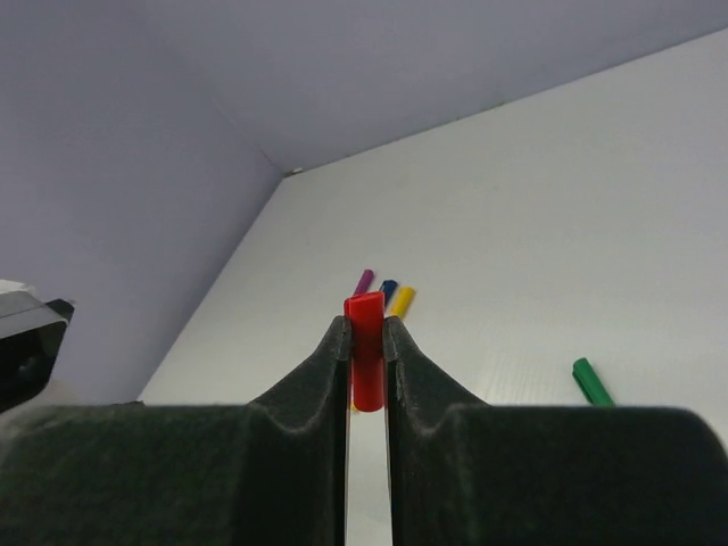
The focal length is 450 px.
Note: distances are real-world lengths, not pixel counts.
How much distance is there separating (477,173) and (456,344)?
0.798 feet

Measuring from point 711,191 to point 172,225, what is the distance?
2.557ft

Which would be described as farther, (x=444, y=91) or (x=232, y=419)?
(x=444, y=91)

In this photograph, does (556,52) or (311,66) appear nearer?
(556,52)

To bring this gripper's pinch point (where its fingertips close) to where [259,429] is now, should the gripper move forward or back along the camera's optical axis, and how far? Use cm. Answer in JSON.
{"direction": "back", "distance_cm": 10.9}

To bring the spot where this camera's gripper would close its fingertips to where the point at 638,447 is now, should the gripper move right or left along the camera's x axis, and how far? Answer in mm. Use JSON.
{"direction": "right", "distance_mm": 21}

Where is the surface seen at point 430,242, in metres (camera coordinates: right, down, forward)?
(0.068, -0.042, 0.515)

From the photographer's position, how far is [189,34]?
767 millimetres

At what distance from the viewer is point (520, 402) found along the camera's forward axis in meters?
0.332

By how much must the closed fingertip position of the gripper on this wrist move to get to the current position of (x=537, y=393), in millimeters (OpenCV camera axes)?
(124, 68, 178)

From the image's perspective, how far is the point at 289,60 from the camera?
0.736m

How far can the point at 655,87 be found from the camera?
17.89 inches

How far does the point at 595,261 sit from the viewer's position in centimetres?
36.9

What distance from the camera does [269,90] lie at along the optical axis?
806 millimetres

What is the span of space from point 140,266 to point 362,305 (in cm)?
73.7

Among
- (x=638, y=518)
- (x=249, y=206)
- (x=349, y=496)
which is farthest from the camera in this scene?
(x=249, y=206)

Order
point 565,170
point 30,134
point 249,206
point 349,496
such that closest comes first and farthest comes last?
point 349,496 < point 565,170 < point 30,134 < point 249,206

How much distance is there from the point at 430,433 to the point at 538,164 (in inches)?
19.67

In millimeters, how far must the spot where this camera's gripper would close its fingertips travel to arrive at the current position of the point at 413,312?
314

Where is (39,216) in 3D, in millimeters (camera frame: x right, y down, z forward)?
(-498, -93, 660)

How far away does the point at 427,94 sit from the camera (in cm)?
69.1

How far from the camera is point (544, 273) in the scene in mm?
393

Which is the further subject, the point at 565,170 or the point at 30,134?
the point at 30,134

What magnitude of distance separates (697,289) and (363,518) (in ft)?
0.974

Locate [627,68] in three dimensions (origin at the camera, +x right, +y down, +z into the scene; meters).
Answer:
(0.291, -0.239, 0.502)

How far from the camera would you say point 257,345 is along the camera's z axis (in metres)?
0.598

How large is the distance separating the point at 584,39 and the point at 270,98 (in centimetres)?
53.0
